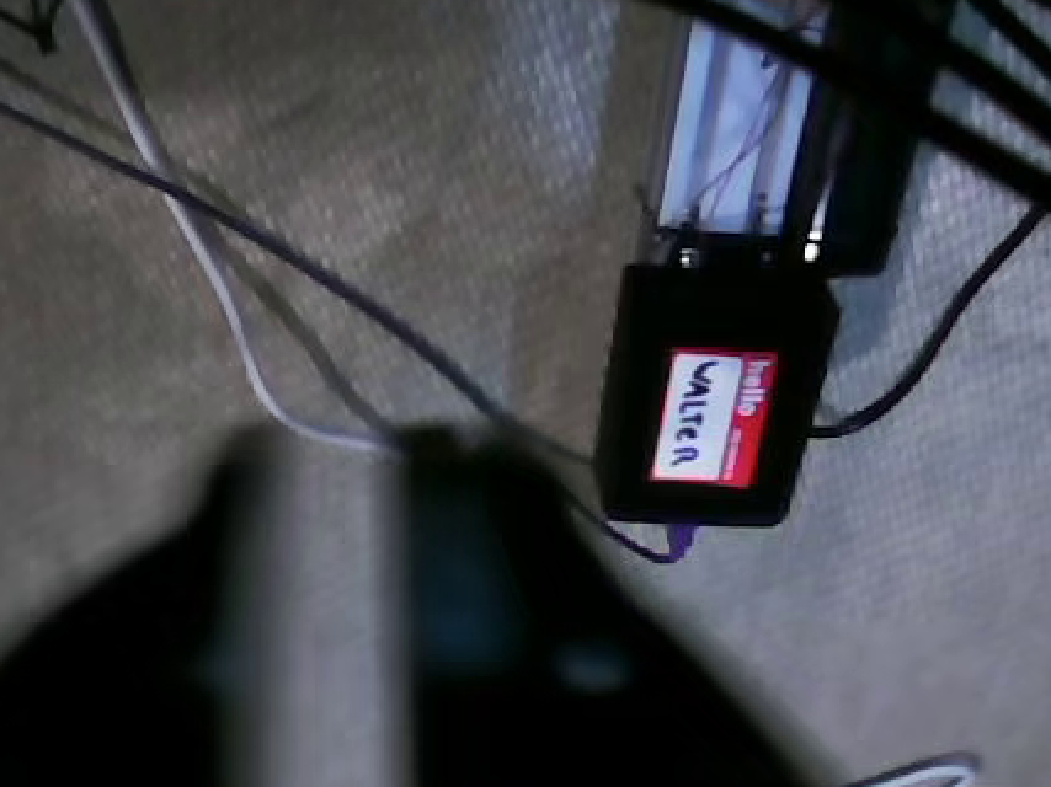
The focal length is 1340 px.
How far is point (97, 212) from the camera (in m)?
0.71
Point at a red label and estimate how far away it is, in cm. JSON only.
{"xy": [715, 414], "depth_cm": 68.7}
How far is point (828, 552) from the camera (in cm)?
86.1
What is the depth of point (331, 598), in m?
0.86
